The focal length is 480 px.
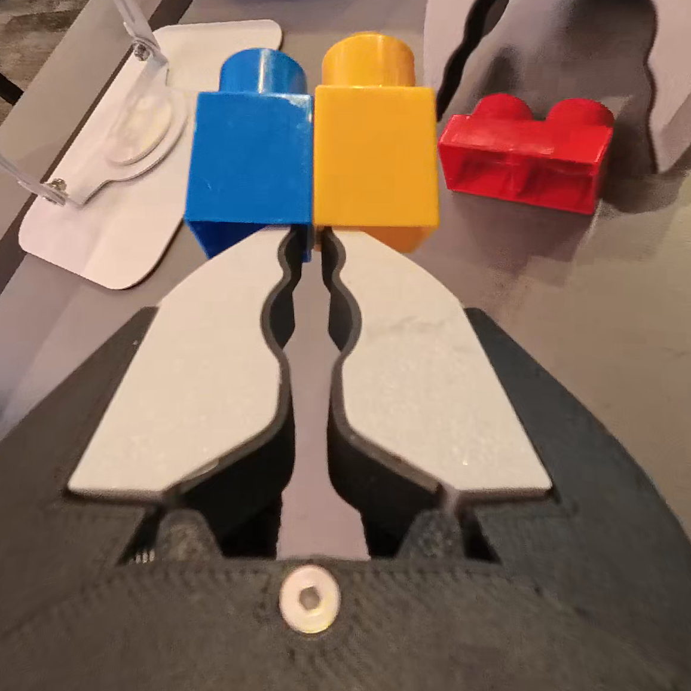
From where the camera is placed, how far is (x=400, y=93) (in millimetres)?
117

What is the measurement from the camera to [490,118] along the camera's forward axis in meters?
0.20

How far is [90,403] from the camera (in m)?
0.07

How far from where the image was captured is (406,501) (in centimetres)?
7.2

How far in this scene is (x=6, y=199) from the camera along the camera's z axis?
38.9 centimetres

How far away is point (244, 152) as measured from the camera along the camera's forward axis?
0.374 ft

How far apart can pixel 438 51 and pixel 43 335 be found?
295 mm

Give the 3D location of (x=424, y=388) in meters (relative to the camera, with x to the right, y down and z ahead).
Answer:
(0.012, 0.006, 0.080)

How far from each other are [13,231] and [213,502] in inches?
16.00

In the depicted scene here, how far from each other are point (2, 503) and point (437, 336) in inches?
2.74

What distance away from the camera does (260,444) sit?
71 mm

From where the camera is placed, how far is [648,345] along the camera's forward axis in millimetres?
182

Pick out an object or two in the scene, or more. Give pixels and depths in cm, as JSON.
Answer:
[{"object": "shiny metal screw", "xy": [309, 600], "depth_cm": 5.7}, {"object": "grey table", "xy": [672, 311], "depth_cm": 18.1}, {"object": "blue block", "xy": [250, 162], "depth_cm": 11.4}, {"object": "yellow block", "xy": [374, 159], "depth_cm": 11.6}, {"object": "red two-stud block", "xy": [526, 153], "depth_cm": 18.3}]

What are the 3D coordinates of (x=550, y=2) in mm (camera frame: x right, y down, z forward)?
(109, -183, 236)
